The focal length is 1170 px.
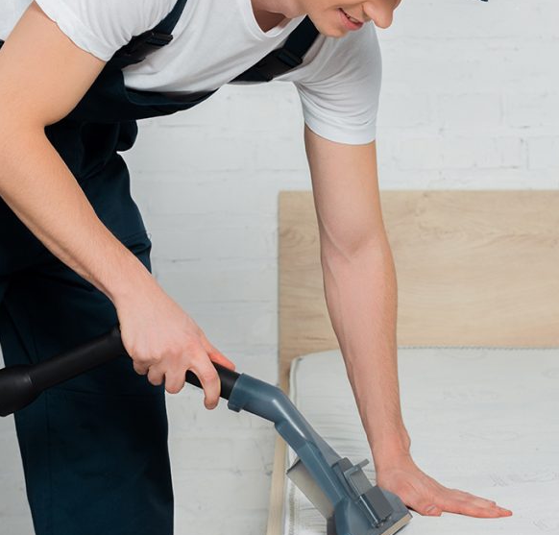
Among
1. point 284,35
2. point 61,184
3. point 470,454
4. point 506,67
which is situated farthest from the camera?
point 506,67

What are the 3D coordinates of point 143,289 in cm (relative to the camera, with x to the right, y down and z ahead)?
(-14, 2, 120)

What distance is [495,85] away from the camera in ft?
7.69

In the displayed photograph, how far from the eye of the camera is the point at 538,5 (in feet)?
7.58

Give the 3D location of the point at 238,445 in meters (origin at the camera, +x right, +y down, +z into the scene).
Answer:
(-0.09, 0.38, 2.54)

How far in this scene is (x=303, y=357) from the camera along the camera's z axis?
7.50 feet

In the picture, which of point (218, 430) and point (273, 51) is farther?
point (218, 430)

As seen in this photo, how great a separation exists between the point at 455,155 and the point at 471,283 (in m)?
0.26

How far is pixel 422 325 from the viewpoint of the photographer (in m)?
2.39

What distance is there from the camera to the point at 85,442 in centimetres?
160

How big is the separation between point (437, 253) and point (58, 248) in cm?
128

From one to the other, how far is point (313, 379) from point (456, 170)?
22.4 inches

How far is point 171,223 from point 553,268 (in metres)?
0.79

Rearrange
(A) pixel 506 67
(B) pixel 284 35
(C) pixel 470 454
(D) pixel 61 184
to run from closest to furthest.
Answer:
(D) pixel 61 184 < (B) pixel 284 35 < (C) pixel 470 454 < (A) pixel 506 67

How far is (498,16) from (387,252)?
0.92 meters

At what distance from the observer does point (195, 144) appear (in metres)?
2.40

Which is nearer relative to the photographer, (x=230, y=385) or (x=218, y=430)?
(x=230, y=385)

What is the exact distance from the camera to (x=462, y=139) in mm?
2370

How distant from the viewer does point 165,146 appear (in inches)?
94.3

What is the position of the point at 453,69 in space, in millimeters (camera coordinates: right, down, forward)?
(354, -401, 2344)

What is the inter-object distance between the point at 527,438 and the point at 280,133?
2.90 ft

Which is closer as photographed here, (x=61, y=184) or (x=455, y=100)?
(x=61, y=184)

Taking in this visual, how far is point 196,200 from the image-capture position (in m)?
2.42
